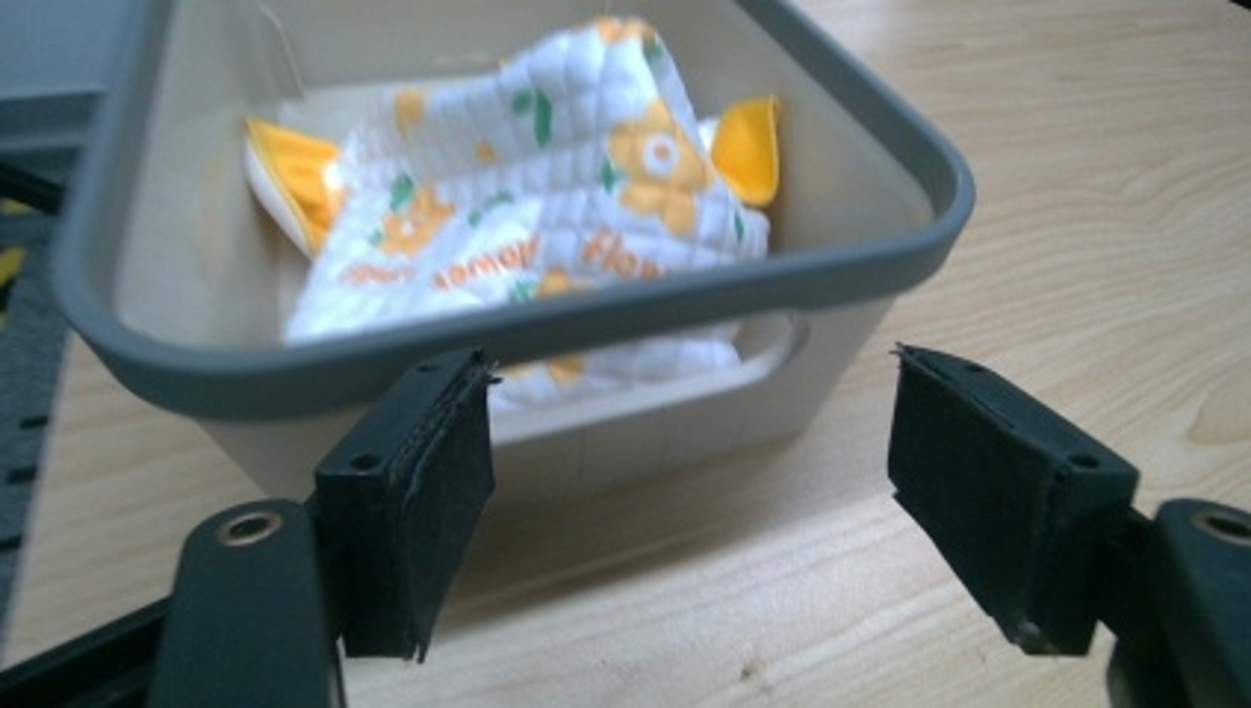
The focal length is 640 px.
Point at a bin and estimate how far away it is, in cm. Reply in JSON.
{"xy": [175, 272], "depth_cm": 14.5}
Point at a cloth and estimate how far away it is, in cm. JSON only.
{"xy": [535, 190], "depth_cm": 17.4}
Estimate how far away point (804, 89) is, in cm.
20.7
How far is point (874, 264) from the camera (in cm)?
13.3
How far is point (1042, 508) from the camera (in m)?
0.069
